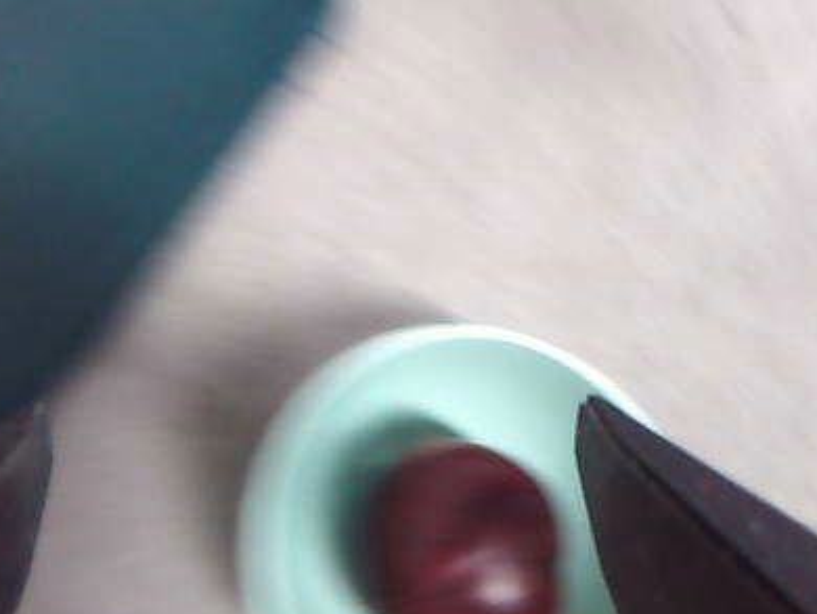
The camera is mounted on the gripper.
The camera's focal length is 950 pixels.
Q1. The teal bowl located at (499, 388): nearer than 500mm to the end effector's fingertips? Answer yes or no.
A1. yes

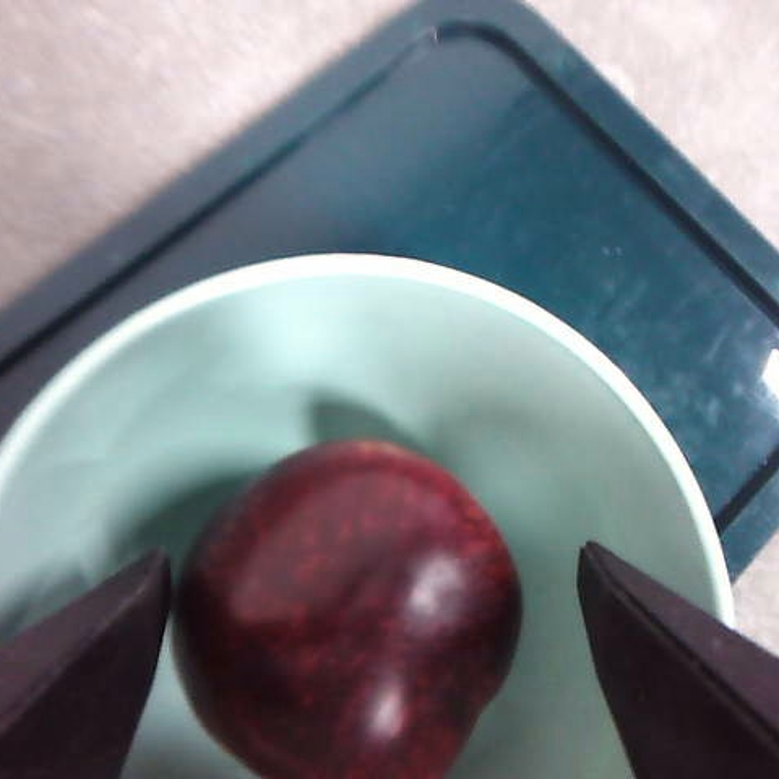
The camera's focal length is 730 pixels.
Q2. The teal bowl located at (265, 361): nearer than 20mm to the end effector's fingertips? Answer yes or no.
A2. no

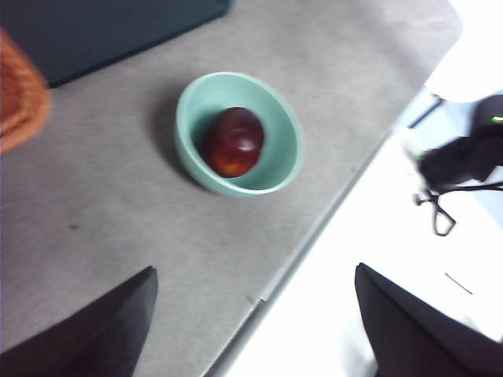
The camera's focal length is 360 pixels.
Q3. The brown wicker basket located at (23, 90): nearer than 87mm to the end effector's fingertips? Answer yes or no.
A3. no

